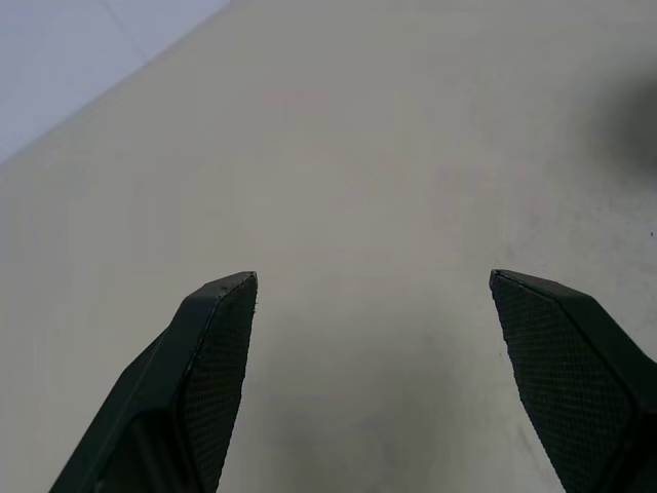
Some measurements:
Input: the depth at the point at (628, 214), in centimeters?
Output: about 17.9 cm
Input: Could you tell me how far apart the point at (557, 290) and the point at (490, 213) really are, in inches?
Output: about 5.0 in
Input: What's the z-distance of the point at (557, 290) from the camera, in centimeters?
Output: about 8.0 cm
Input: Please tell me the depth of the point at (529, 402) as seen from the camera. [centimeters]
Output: about 8.4 cm
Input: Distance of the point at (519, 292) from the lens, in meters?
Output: about 0.088 m
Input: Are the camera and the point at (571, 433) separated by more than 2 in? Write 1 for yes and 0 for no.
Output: 1
